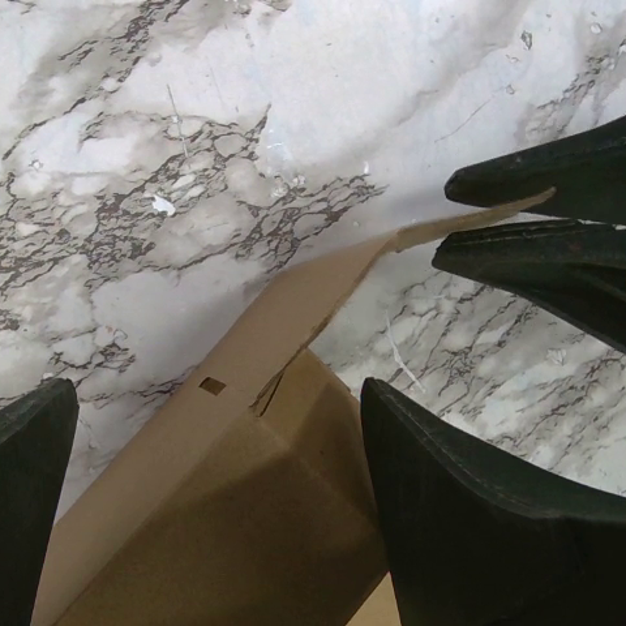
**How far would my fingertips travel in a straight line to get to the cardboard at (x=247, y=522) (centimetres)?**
3.8 cm.

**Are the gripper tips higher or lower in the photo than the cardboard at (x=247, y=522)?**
Higher.

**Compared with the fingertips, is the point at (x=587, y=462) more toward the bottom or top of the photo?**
Bottom.

